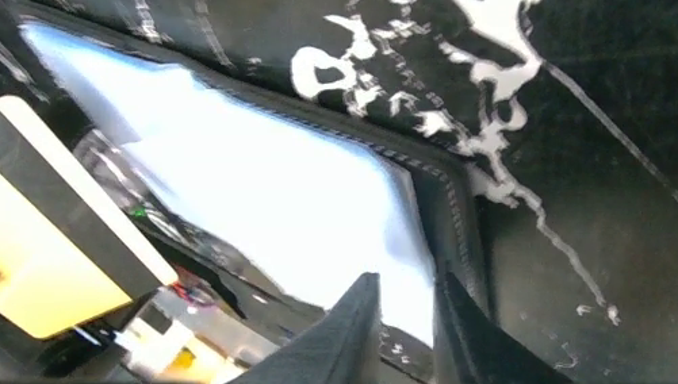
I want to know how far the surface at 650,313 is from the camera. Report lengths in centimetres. About 11.4 centimetres
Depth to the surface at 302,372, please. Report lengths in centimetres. About 8.3 centimetres
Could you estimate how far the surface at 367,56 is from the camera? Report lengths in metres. About 0.107 metres
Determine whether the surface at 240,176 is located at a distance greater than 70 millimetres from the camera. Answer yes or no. Yes
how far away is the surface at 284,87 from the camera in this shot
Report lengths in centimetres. About 13.5 centimetres
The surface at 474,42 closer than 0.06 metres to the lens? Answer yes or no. No
